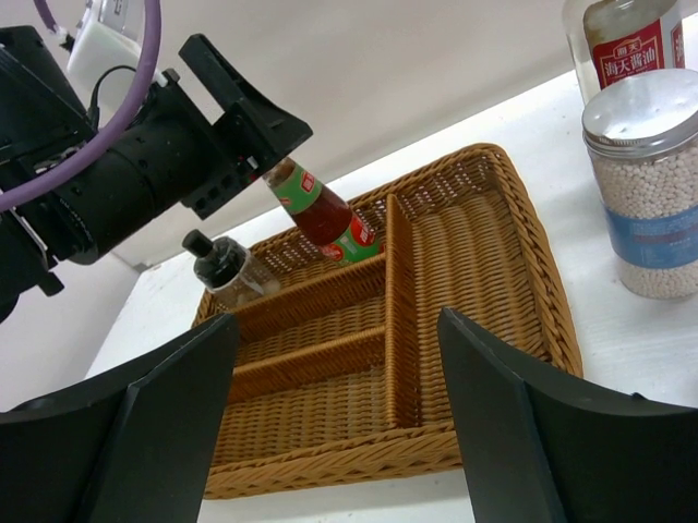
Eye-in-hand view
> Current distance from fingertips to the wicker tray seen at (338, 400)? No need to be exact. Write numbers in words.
Twenty-seven centimetres.
